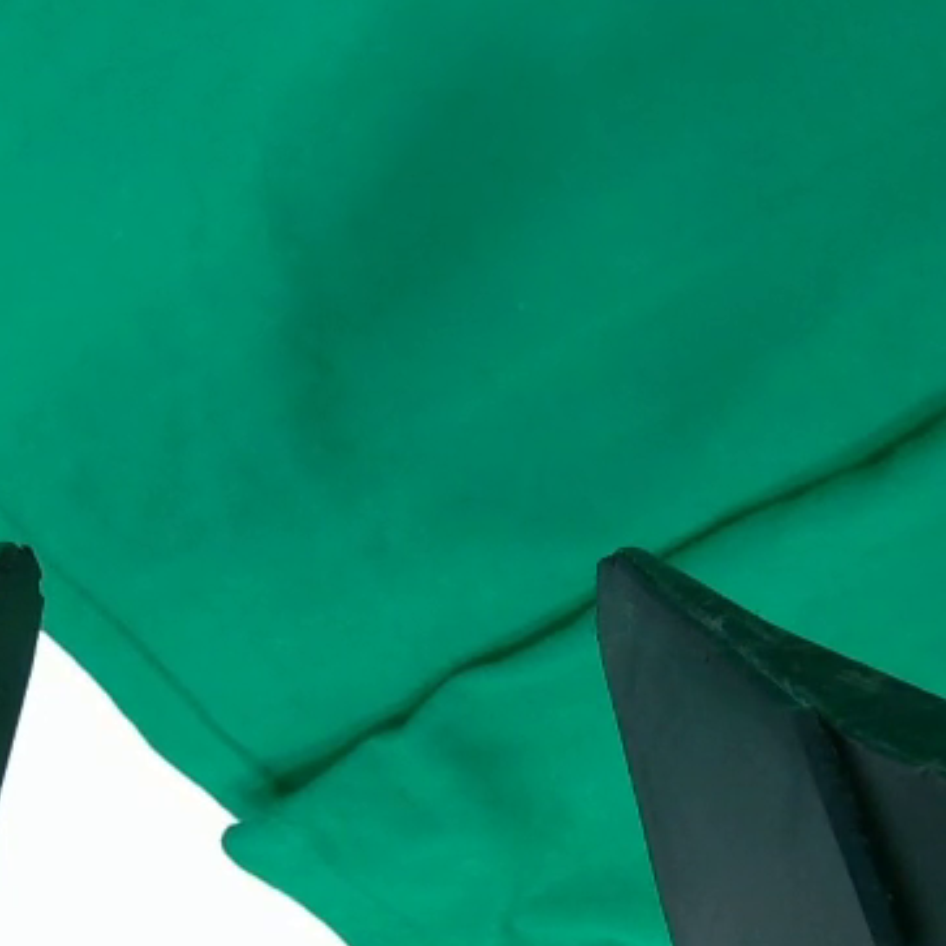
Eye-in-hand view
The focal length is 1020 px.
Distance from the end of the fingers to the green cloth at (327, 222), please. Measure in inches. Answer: Roughly 3.1in
